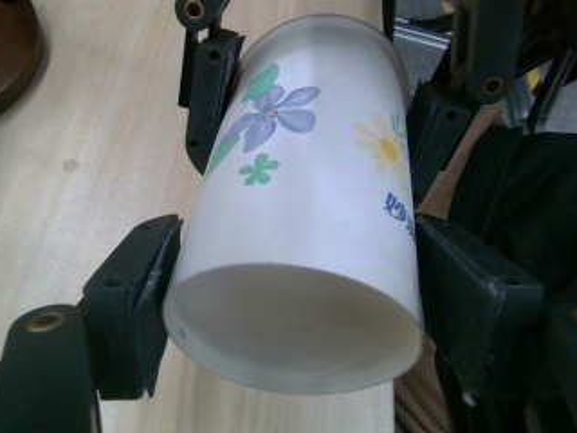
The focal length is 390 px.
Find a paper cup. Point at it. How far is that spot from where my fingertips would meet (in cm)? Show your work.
Where the fingertips would meet: pixel (289, 242), depth ~ 11.4 cm
Paper cup: pixel (291, 307), depth ~ 6.5 cm
Forward = object depth - fingertip depth = 6.5 - 11.4 = -4.9 cm
Right of the fingertips ~ -0.4 cm
Down from the fingertips ~ 0.8 cm
Distance = sqrt(forward**2 + right**2 + down**2) = sqrt((-4.9)**2 + (-0.4)**2 + 0.8**2) = 5.0 cm
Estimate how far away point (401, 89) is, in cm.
10.8
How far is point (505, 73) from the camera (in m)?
0.095
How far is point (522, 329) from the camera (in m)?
0.062
